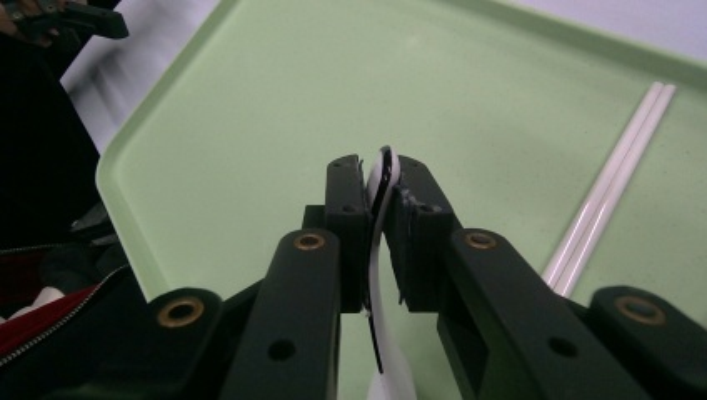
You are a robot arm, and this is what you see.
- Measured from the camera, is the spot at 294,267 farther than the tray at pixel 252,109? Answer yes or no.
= no
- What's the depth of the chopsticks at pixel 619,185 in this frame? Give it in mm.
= 146
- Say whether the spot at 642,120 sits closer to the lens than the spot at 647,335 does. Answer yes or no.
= no
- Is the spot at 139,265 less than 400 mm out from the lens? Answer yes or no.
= yes
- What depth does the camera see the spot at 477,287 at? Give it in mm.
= 64
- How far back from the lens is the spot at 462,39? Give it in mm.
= 201
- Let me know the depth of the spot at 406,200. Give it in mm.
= 89
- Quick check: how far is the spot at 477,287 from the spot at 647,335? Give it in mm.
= 25
